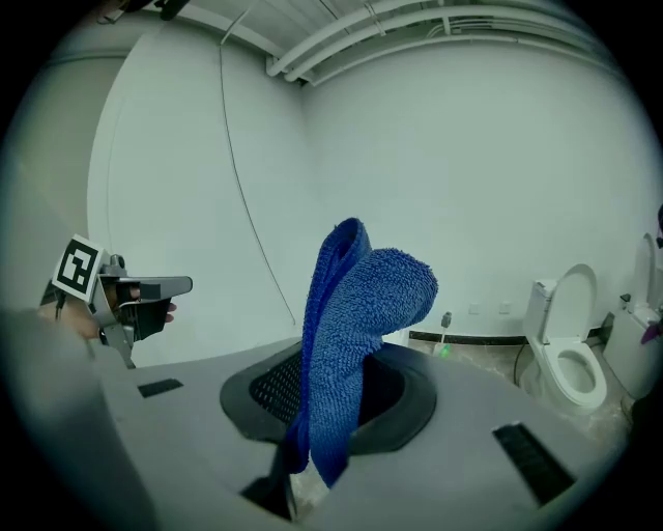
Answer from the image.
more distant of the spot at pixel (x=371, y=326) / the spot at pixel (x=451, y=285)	spot at pixel (x=451, y=285)
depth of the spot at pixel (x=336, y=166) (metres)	1.223
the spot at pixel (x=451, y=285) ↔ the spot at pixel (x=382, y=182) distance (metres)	0.957
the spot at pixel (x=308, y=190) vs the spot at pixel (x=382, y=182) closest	spot at pixel (x=382, y=182)
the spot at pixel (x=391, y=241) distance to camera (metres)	1.187
